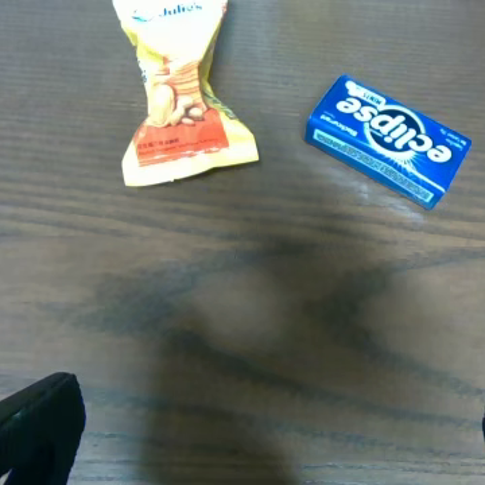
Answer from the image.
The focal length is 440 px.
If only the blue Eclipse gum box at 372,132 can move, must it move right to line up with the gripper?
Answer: no
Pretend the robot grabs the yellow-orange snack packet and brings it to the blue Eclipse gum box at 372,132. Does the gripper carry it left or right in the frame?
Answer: right
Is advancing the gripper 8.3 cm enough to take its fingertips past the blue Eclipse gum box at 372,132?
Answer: no
